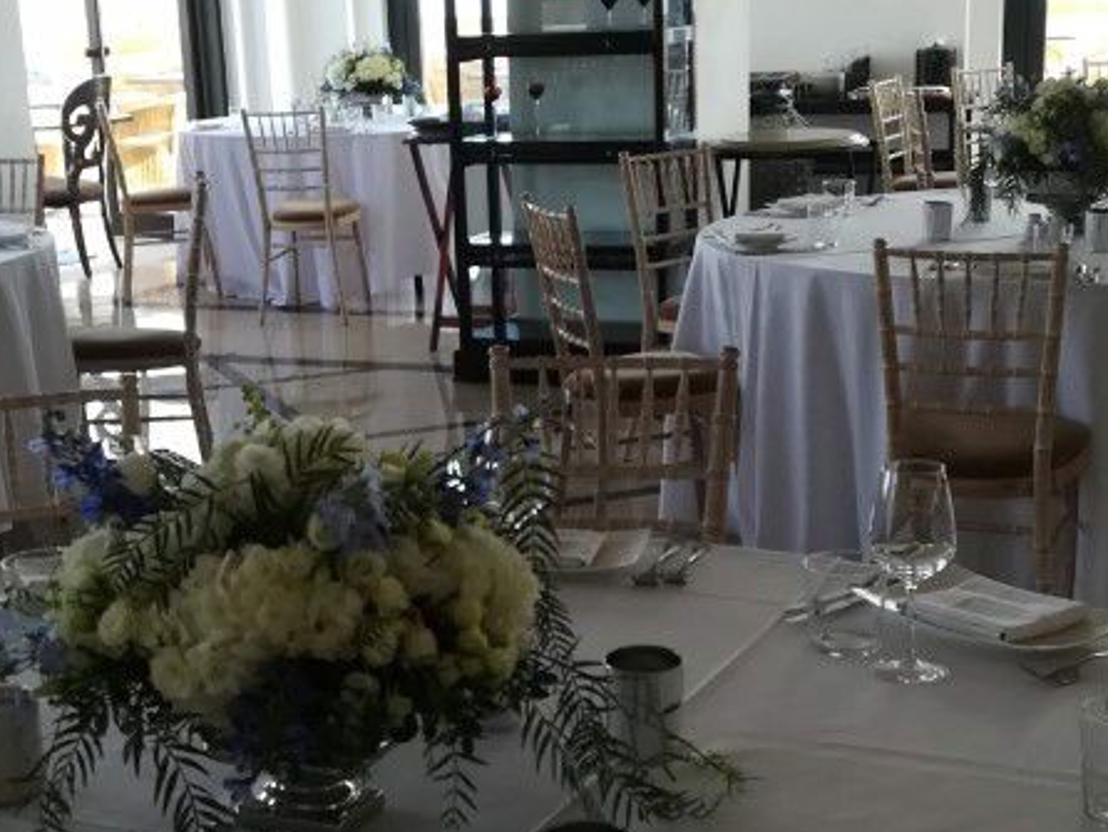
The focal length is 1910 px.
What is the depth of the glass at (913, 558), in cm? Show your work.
Edges: (913, 461), (913, 683)
Physical span ≈ 22.3 cm
Span in the image = 683 - 461 = 222 px
Distance = focal length · physical span / span in the image = 1910 · 22.3 / 222 = 191.9 cm
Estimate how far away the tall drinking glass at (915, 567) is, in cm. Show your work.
Edges: (915, 460), (915, 684)
Physical span ≈ 22.4 cm
Span in the image = 684 - 460 = 224 px
Distance = focal length · physical span / span in the image = 1910 · 22.4 / 224 = 191.0 cm
